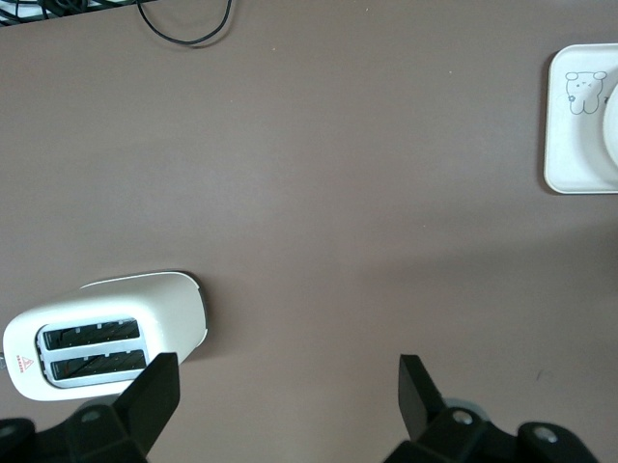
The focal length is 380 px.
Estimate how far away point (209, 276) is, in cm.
62.3
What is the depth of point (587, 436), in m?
0.621
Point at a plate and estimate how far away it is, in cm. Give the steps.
Location: (580, 139)
Opposite edges: (581, 44), (581, 193)
Size in the image = 193 − 44 = 149 px
Real size ≈ 22.3 cm
Distance = focal length × real size ÷ size in the image = 380 × 22.3 ÷ 149 = 56.9 cm
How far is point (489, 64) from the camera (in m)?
0.572
